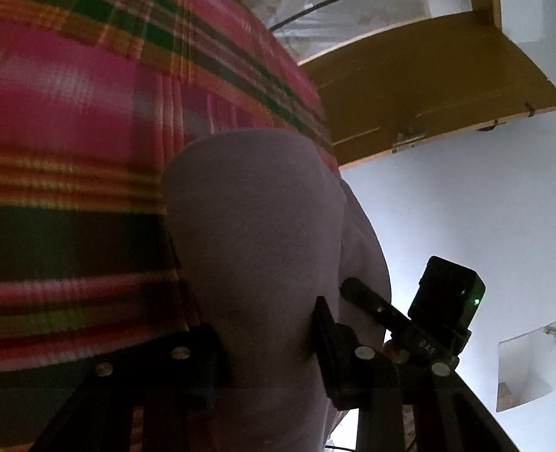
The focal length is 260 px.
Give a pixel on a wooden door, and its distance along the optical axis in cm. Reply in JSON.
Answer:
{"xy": [424, 90], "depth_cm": 107.4}

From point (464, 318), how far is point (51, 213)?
13.18 inches

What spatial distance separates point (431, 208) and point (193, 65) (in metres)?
1.343

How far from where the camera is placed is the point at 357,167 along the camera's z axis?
4.846 feet

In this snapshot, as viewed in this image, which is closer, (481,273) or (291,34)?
(481,273)

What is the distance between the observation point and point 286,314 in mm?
96

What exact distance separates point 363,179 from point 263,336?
147.9cm

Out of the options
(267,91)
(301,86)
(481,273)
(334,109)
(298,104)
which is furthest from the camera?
(334,109)

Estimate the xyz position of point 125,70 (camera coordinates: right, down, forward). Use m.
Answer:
(-0.112, -0.116, 0.142)

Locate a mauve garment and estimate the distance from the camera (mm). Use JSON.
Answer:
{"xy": [258, 234], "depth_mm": 102}

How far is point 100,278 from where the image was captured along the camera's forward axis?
10.9 cm

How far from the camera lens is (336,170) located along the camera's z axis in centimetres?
55.3

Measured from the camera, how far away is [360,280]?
0.717 ft

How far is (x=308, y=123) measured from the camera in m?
0.478

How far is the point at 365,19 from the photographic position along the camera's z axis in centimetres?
131.6

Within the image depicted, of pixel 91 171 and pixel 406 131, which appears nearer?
pixel 91 171

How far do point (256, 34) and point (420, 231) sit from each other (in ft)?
4.029

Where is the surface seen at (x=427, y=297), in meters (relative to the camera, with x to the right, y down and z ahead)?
(0.175, 0.082, 0.258)

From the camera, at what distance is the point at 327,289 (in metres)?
0.120
